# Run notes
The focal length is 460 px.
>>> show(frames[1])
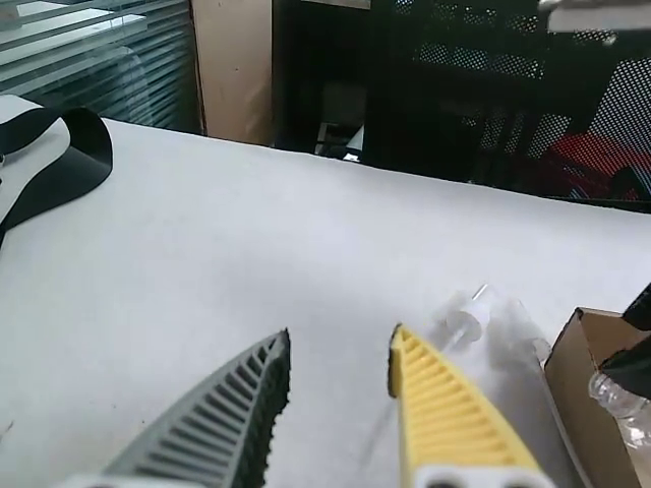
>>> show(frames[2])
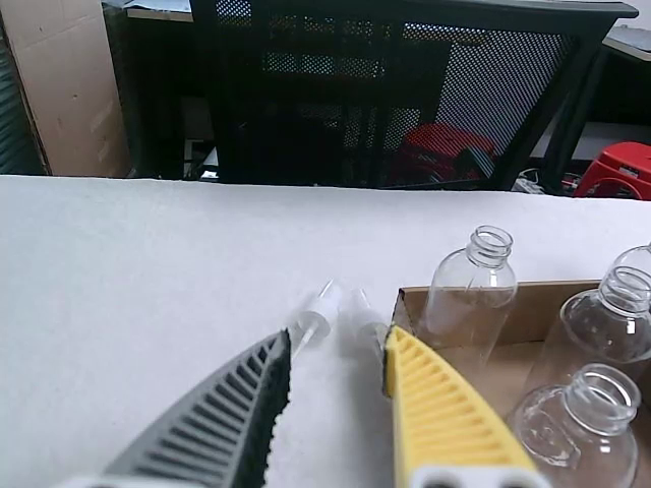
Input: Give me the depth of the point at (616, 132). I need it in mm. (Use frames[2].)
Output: 2384
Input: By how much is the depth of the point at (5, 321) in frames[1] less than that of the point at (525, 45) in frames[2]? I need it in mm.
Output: 248
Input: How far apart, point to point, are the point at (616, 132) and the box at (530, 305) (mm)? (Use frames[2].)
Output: 2556
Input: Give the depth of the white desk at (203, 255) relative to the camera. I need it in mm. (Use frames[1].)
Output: 361
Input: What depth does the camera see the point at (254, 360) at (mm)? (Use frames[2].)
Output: 114
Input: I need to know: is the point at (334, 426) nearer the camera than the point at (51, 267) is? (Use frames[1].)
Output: yes
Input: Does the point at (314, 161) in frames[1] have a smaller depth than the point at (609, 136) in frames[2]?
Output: yes
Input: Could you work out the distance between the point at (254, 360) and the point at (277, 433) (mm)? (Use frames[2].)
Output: 172
